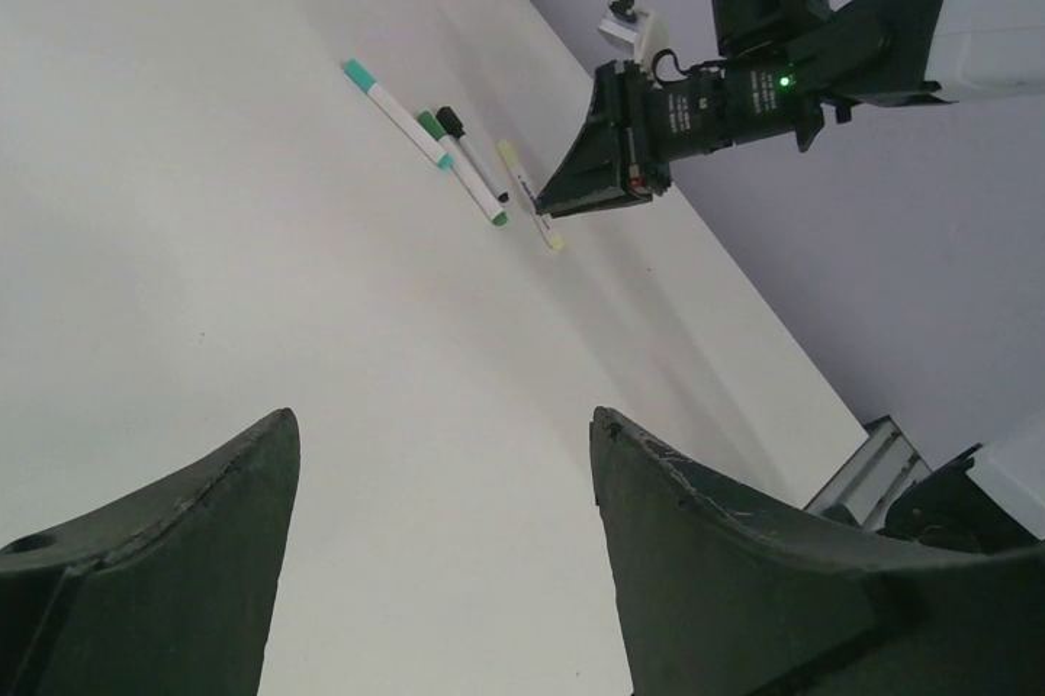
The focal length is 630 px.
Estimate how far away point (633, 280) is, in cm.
57.2
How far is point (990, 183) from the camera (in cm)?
57.5
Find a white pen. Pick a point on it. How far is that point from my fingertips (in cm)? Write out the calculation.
Where the fingertips would meet: at (445, 424), depth ≈ 14.9 cm
White pen: at (356, 71), depth ≈ 51.9 cm
Ahead = object depth - fingertip depth = 51.9 - 14.9 = 37.0 cm
Right of the fingertips ≈ -7.8 cm
Down from the fingertips ≈ -25.1 cm
Total distance = √(ahead² + right² + down²) = √(37.0² + (-7.8)² + (-25.1)²) = 45.4 cm
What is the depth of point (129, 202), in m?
0.351
